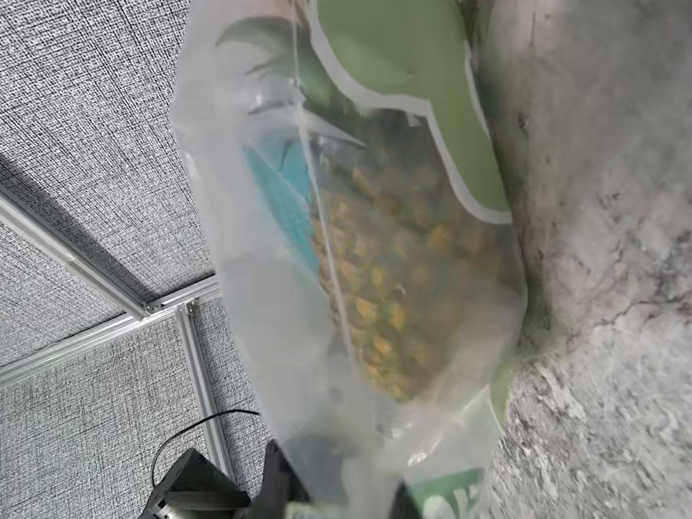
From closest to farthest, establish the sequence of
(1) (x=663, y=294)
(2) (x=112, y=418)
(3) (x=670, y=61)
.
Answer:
(3) (x=670, y=61), (1) (x=663, y=294), (2) (x=112, y=418)

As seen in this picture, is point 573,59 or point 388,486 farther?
point 573,59

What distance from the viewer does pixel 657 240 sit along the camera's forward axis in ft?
0.438

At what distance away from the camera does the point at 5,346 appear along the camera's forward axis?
86.9 centimetres

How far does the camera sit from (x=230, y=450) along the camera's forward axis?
85.7 centimetres

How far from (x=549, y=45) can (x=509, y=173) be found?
58mm

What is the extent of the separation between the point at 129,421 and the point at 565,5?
1036mm

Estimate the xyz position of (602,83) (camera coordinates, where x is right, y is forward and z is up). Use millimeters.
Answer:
(82, 133, 52)

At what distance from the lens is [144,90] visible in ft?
1.923

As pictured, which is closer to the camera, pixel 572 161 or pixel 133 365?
pixel 572 161

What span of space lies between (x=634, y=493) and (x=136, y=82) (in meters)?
0.677

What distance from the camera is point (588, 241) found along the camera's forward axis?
16.3 cm

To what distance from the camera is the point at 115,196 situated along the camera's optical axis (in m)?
0.708

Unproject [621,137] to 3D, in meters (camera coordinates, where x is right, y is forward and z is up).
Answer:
(0.089, 0.133, 0.037)

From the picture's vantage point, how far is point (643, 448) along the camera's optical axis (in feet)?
0.569

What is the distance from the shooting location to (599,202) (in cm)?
15.1

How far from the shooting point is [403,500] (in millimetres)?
82

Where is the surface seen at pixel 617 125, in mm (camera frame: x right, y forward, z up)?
(87, 133, 40)

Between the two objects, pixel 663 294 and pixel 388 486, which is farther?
pixel 663 294

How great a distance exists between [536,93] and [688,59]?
0.184 feet

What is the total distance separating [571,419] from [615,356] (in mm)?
66

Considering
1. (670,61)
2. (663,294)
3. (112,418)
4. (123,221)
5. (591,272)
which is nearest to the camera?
(670,61)

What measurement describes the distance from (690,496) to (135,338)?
1050mm
